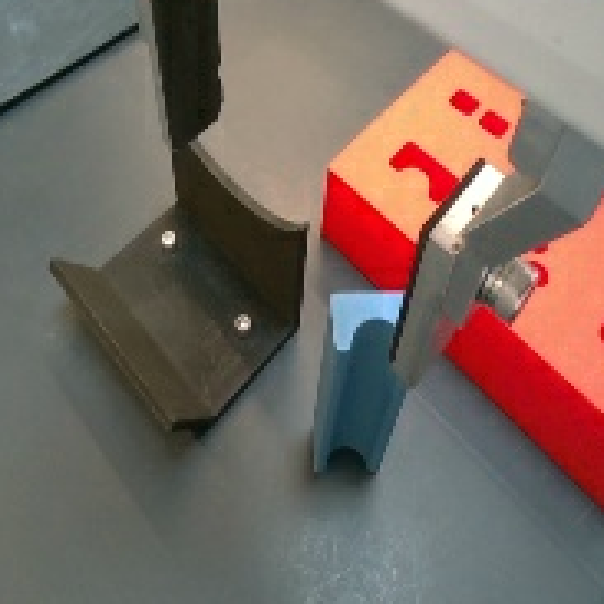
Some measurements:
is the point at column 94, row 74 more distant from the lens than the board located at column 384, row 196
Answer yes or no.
Yes
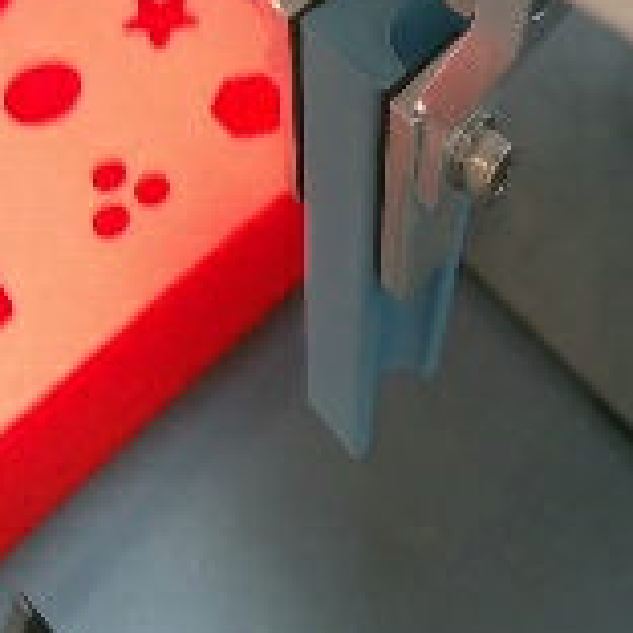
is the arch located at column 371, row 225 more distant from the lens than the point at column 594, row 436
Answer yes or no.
No
